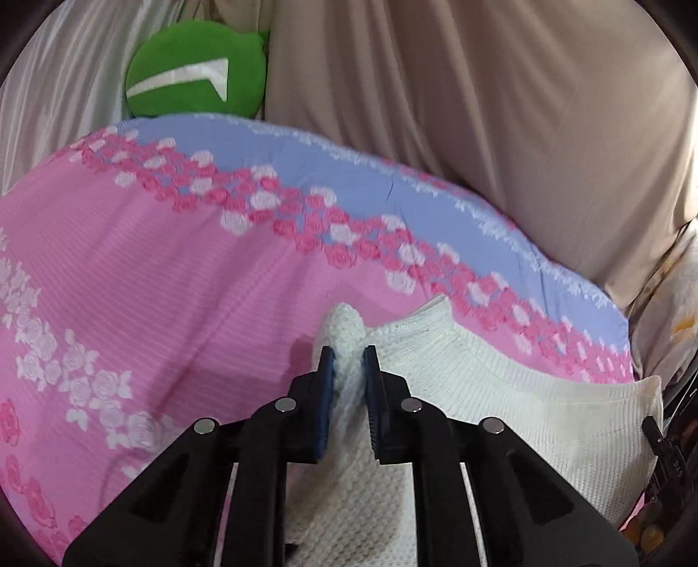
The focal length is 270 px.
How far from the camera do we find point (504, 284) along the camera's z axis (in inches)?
14.95

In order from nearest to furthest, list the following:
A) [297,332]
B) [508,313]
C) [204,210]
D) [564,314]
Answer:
[297,332] → [204,210] → [508,313] → [564,314]

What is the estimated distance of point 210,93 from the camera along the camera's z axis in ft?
1.329

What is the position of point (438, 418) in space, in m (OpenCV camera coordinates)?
(0.027, 0.040, 0.070)

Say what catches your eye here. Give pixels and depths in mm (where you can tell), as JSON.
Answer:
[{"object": "pink rose-print bedspread", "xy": [153, 297], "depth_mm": 178}, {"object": "small white knit sweater", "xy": [502, 393]}, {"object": "green round cushion", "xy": [196, 74]}]

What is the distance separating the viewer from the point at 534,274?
0.441 metres

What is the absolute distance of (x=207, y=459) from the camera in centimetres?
5.2

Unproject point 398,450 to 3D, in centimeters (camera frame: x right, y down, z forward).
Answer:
(1.4, 4.7, 6.5)

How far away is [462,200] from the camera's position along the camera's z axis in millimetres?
472

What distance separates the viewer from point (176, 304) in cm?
18.3

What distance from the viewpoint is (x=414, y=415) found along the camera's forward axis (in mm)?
73

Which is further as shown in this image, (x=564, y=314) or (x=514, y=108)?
(x=564, y=314)

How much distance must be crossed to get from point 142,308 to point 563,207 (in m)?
0.738

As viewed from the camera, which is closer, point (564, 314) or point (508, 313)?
point (508, 313)

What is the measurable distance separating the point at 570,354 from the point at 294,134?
0.612 meters

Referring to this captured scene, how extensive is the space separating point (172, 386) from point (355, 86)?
57.2cm

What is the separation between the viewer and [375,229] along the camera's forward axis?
34.3 centimetres

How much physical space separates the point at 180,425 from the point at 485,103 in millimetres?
607
